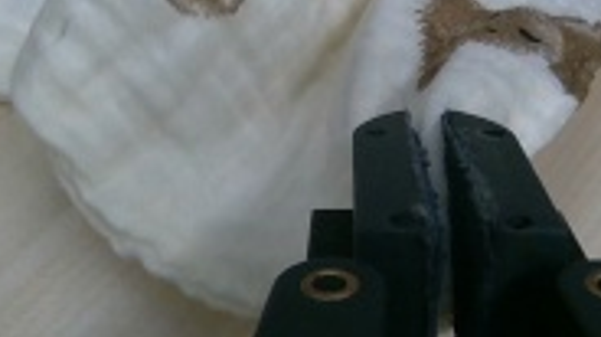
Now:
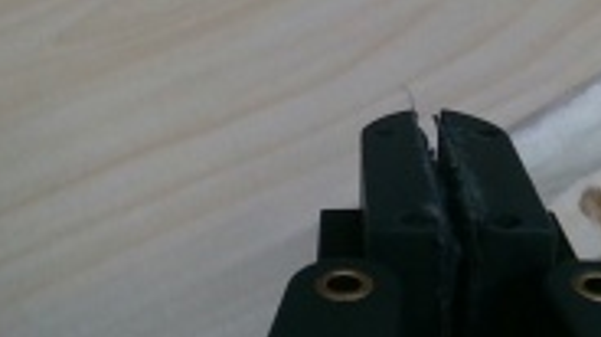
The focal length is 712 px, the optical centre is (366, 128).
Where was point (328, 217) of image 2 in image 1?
on the gripper
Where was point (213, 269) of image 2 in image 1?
out of view
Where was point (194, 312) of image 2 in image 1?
out of view
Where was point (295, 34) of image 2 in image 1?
out of view
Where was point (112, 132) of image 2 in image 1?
out of view
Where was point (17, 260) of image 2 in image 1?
out of view
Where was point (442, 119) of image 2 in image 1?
on the gripper
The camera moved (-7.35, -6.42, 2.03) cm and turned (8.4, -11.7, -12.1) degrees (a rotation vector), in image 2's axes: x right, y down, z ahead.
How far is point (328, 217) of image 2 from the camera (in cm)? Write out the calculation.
Same point in image 1: it moves with the camera, so can't triangulate
Depth ~ 9.5 cm
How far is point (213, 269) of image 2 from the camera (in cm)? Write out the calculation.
Same point in image 1: out of view, so can't triangulate
Depth ~ 17.7 cm
